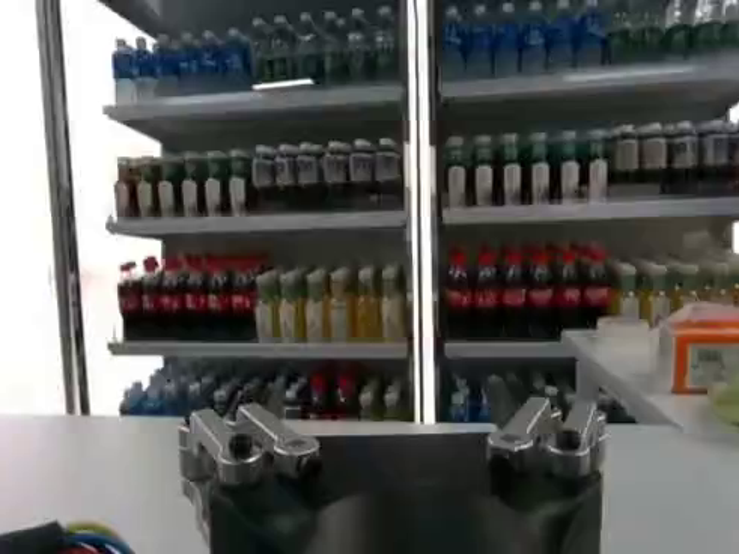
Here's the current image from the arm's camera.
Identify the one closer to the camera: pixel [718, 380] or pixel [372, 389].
Pixel [718, 380]
